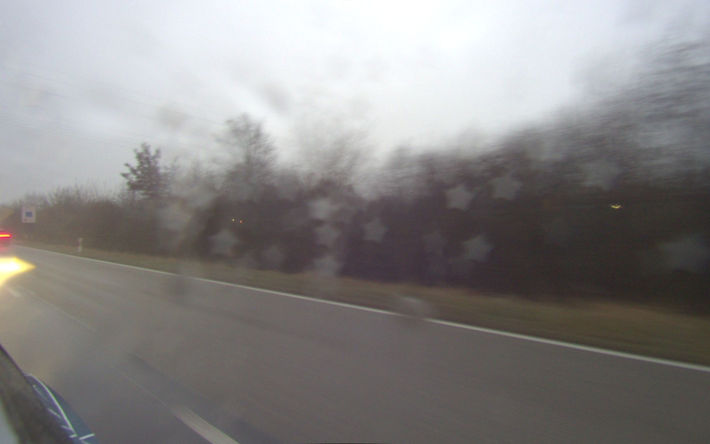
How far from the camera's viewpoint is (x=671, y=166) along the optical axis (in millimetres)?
7473

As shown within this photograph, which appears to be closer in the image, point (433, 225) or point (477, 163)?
point (477, 163)

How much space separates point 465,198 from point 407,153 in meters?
4.65

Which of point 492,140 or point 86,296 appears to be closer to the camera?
point 86,296

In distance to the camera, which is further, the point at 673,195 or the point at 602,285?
the point at 602,285

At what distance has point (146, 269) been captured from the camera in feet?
46.0

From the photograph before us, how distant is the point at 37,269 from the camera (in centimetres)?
1435

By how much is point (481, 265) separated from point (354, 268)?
369cm

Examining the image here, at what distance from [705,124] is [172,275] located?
46.9 ft

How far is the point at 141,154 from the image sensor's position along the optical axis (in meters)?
26.5

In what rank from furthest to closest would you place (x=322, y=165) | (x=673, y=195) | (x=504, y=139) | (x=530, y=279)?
1. (x=322, y=165)
2. (x=504, y=139)
3. (x=530, y=279)
4. (x=673, y=195)

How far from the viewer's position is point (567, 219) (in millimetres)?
8768

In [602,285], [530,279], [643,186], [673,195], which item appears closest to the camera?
[673,195]

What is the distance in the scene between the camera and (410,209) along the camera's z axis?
473 inches

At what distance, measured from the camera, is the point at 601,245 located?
9148mm

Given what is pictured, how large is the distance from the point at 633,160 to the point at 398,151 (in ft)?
26.7

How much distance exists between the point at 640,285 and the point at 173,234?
2320 cm

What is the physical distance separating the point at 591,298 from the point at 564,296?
2.88 feet

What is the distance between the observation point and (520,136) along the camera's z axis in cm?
970

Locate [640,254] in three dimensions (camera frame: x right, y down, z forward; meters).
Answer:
(6.46, 0.73, 8.19)

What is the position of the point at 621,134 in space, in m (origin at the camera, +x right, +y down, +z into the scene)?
(5.99, -1.85, 8.13)

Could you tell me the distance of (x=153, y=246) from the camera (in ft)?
79.5

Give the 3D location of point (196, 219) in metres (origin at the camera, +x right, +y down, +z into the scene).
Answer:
(-8.76, -0.06, 21.13)
